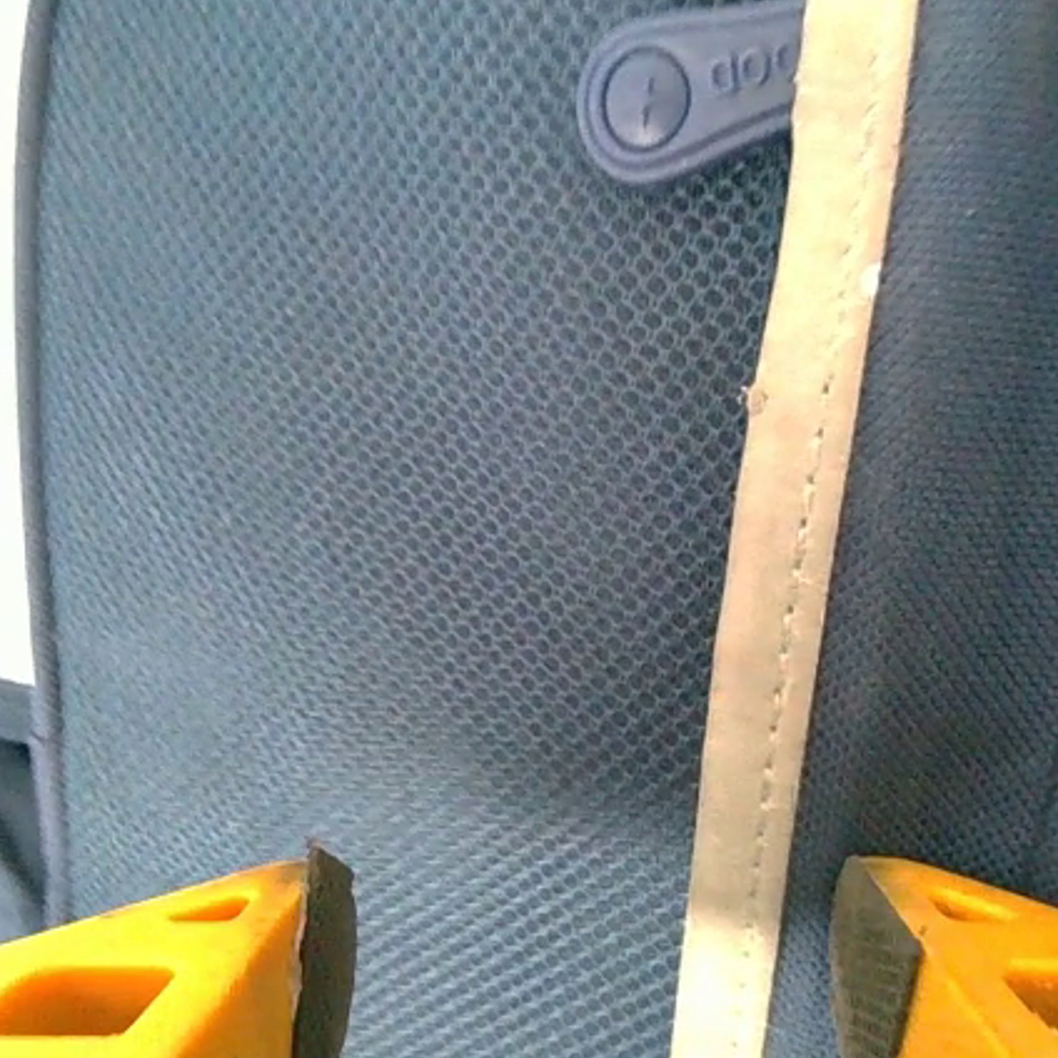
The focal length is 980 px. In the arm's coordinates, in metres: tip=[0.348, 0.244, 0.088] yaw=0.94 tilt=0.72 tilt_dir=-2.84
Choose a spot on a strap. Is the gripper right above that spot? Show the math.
Strap: pixel (864, 1)
Where the gripper would land: (661, 888)
Gap right in the image: about 0.025 m
Gap up in the image: about 0.080 m
Image right, in the arm's axes = (cos(yaw), sin(yaw)) = (cos(0.94), sin(0.94)) = (0.590, 0.808)
Image up, in the arm's axes = (-sin(yaw), cos(yaw)) = (-0.808, 0.590)
Move = gap right * image right + gap up * image up = 0.025 * (0.590, 0.808) + 0.080 * (-0.808, 0.590) = (-0.050, 0.067) m
New position = tip + move = (0.348, 0.244) + (-0.050, 0.067) = (0.298, 0.311) m
Distance to move = sqrt((-0.050)^2 + 0.067^2) = 0.084 m
Lined up (within 0.02 m)? 0.084 >= 0.02, so no
